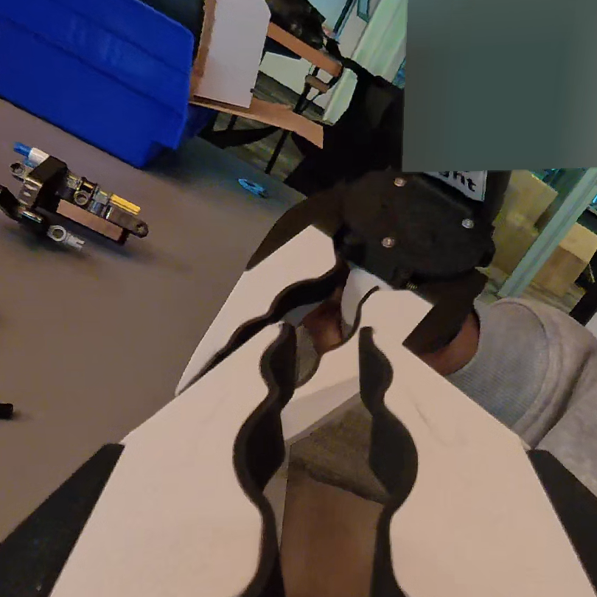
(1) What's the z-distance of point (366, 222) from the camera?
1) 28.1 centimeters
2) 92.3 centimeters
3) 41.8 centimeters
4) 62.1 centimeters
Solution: 1) 28.1 centimeters
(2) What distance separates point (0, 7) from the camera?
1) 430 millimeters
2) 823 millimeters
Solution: 1) 430 millimeters
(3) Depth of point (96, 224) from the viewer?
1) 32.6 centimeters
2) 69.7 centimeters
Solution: 1) 32.6 centimeters
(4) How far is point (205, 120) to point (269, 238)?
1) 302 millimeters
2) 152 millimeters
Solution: 1) 302 millimeters
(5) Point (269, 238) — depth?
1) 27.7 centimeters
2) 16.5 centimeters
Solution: 1) 27.7 centimeters
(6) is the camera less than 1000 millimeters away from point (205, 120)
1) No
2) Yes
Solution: 2) Yes
